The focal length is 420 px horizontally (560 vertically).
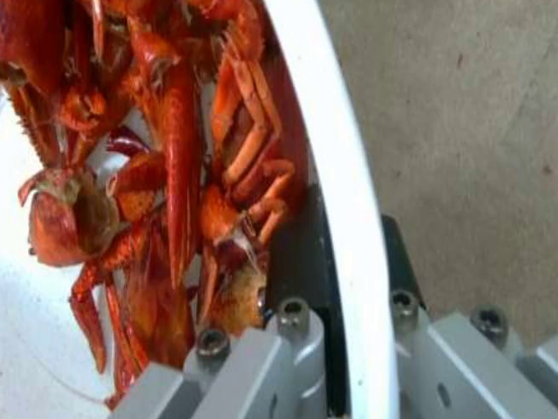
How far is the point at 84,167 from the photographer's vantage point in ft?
0.490

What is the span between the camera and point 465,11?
2.085 feet

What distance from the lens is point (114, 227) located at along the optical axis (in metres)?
0.151

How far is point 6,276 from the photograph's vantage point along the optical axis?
0.182 m

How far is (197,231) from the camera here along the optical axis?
5.43 inches

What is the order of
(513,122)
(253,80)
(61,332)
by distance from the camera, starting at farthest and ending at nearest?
(513,122) → (61,332) → (253,80)

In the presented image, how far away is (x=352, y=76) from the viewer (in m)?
0.719

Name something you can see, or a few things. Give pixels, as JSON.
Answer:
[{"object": "container", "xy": [345, 209]}]

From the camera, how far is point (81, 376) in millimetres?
181

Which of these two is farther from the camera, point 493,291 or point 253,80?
point 493,291

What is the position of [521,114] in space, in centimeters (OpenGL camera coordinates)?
(38.4, 11.3, -63.1)

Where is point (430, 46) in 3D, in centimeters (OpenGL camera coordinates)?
(25.1, 20.2, -66.3)

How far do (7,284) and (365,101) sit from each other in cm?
62.1

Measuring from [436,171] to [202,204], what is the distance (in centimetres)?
63.2

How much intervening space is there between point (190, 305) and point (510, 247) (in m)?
0.668

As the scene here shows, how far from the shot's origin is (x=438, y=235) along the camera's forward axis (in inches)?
27.98

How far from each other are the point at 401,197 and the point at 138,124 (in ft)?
2.077

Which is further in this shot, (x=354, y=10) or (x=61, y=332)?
(x=354, y=10)
